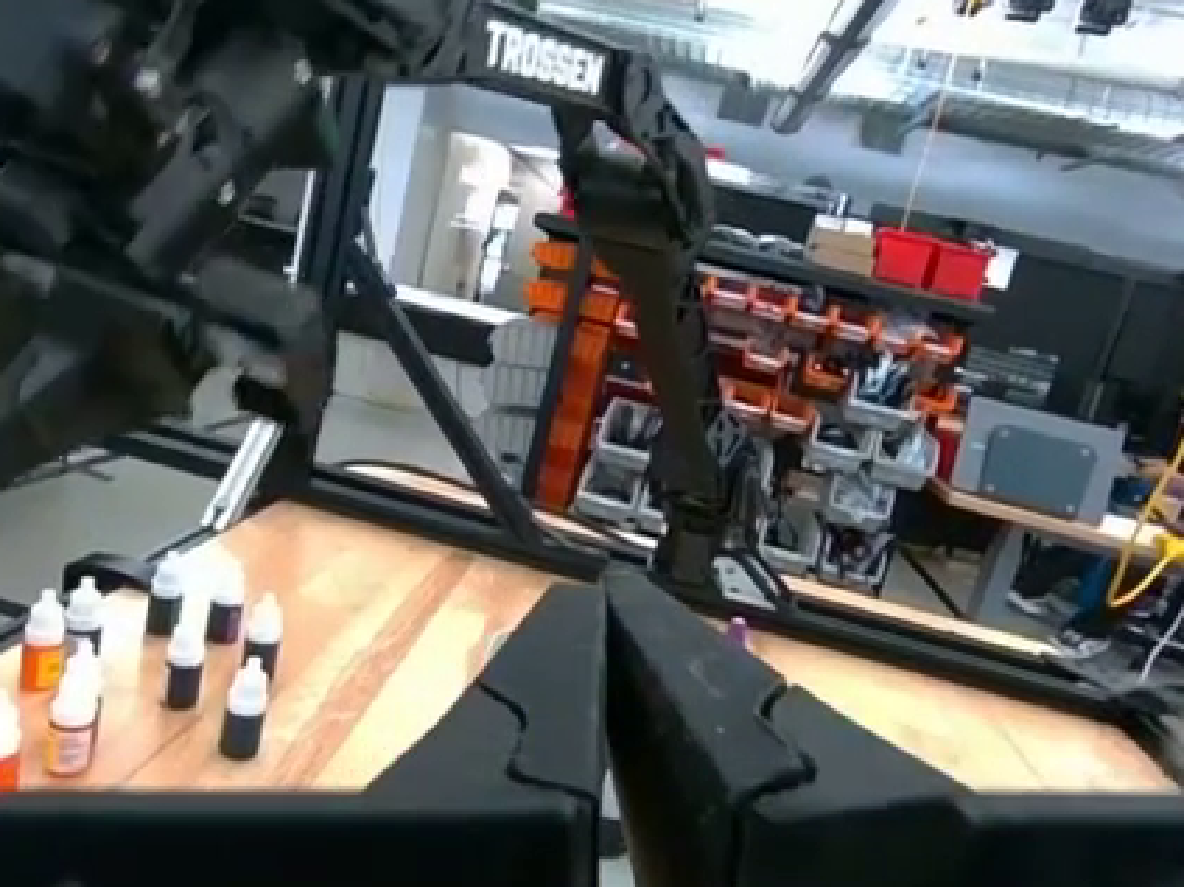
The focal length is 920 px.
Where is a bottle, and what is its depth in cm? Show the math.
Location: (43, 639)
Opposite edges: (43, 591), (43, 689)
Size in the image = 689 - 591 = 98 px
Physical size ≈ 4.8 cm
Depth = focal length · physical size / size in the image = 920 · 4.8 / 98 = 45.1 cm
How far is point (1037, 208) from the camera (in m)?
3.911
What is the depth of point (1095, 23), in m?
3.508
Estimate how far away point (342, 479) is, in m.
0.829
